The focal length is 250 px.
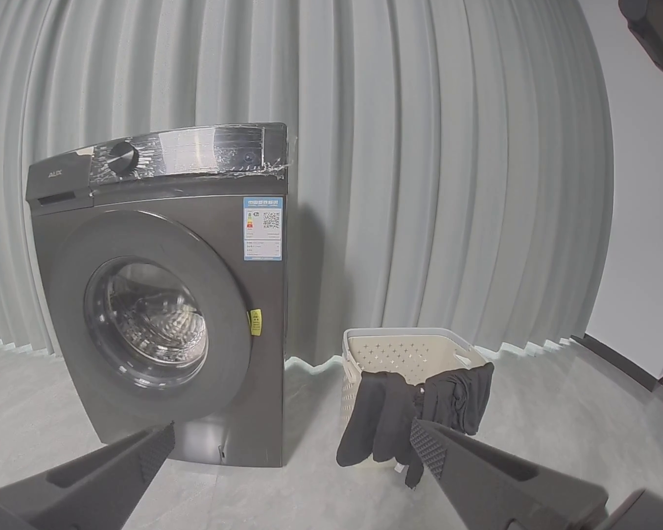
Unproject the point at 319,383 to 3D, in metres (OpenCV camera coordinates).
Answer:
(-0.040, 0.495, 0.993)

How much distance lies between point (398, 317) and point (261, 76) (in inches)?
44.74

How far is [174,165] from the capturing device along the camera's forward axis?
1.211 ft

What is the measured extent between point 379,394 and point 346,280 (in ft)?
2.11

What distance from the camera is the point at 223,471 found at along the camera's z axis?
52.4cm

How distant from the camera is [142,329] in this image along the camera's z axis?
1.690 feet

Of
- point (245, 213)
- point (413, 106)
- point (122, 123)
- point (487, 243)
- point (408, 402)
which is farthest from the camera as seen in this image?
point (487, 243)

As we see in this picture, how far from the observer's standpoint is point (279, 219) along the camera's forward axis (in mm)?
428

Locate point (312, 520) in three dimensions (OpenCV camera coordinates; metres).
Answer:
(-0.018, 0.609, 0.429)

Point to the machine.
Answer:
[169, 294]

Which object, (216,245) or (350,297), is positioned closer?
(216,245)

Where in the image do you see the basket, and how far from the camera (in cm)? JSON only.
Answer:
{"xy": [399, 346], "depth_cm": 79.0}

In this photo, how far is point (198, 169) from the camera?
0.38 m

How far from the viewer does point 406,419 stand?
500mm

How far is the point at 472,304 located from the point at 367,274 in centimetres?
58.9

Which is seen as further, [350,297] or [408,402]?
[350,297]

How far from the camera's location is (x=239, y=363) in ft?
1.40

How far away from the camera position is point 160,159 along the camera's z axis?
0.36m

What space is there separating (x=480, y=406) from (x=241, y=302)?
2.067ft
